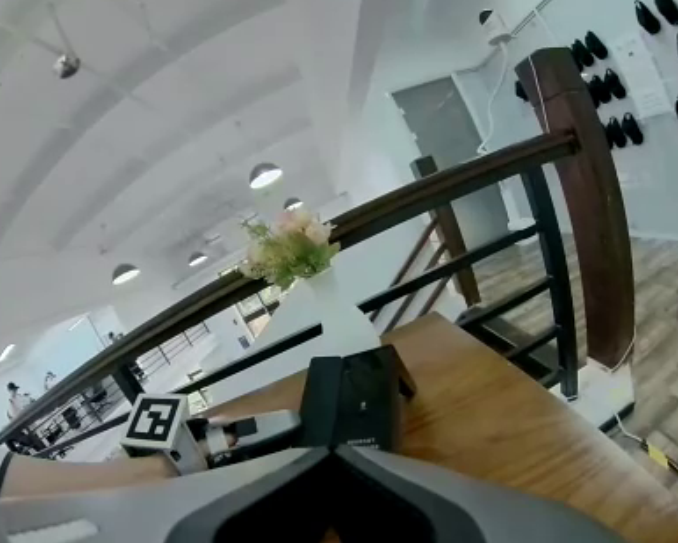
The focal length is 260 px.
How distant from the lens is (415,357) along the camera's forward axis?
0.481 metres

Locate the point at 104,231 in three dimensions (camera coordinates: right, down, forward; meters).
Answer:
(-4.964, -1.074, 4.623)

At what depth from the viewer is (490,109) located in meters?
3.204

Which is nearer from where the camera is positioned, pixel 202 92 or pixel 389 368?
pixel 389 368

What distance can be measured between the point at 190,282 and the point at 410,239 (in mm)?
5449

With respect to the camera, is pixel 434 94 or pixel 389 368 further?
pixel 434 94

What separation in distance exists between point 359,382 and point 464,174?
626mm

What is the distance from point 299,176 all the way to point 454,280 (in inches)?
173.68

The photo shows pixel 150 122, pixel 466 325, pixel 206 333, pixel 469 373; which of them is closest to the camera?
pixel 469 373

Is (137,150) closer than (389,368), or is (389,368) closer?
(389,368)

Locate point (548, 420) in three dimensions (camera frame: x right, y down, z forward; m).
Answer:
(0.238, 0.155, 0.222)

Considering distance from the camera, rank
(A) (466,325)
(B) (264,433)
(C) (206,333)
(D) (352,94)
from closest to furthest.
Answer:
(B) (264,433) → (A) (466,325) → (D) (352,94) → (C) (206,333)

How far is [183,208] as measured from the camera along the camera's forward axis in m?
5.244

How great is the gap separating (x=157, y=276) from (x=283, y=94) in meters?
4.619

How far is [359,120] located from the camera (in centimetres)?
334.6

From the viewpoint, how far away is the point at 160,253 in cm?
550.2

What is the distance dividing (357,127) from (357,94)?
834mm

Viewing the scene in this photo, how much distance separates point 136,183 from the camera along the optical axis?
4.243 metres

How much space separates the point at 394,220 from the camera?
69.7cm

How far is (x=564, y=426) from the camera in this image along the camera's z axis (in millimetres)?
205

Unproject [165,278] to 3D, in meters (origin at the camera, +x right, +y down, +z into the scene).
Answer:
(-4.015, 0.045, 5.553)

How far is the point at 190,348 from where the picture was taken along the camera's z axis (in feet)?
15.900

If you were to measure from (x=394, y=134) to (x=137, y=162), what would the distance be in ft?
13.551
